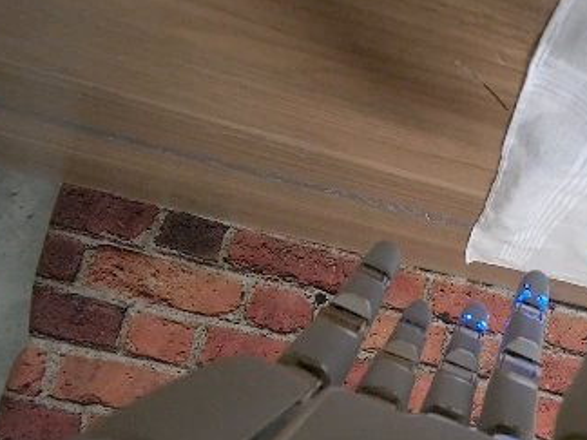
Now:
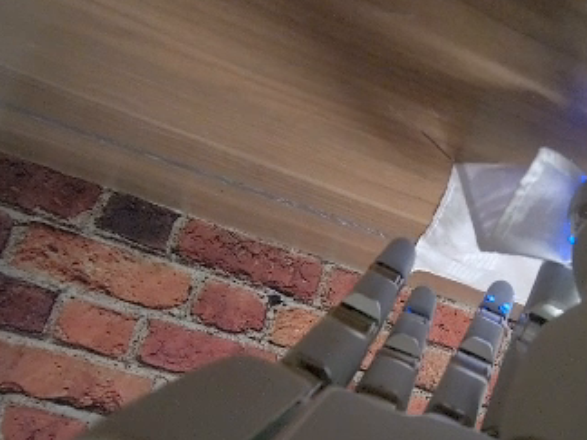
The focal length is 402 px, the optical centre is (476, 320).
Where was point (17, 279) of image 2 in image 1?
[91, 298]
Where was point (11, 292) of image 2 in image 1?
[87, 311]
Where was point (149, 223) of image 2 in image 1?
[202, 237]
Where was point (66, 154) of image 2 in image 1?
[129, 175]
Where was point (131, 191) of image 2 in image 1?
[183, 207]
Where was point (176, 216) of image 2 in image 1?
[226, 228]
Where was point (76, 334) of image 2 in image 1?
[144, 345]
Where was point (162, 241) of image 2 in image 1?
[214, 252]
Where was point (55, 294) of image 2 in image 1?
[124, 309]
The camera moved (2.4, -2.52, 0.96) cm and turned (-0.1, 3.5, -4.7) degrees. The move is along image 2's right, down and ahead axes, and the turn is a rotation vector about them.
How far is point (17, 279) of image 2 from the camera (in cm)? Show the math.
In image 1: (91, 298)
Lens distortion: small
With the camera's turn undone = (91, 298) rotated by (0.1, -3.5, 4.7) degrees = (44, 261)
Disparity in x = 44 - 17 = 27 px
Pixels from centre = 44 - 476 = -432 px
Depth = (focal length * move right - pixels from centre * move ahead) / disparity = (402 * 2.4 - (-432) * 0.96) / 27 = (964.8 - (-414.72)) / 27 = 1379.52 / 27 = 51.1 cm
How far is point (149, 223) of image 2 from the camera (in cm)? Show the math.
In image 1: (202, 237)
Lens distortion: small, but non-square pixels can throw off triangulation
Depth by eye ≈ 54.9 cm
